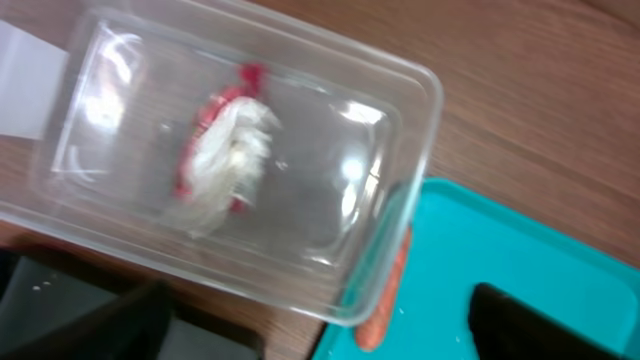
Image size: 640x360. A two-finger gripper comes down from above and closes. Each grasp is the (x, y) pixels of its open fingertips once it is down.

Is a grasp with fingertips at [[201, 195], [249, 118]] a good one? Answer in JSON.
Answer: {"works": false, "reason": "finger_hits_object"}

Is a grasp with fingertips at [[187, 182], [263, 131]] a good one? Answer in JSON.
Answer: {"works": false, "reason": "slips"}

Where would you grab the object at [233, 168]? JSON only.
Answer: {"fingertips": [[189, 128], [261, 184]]}

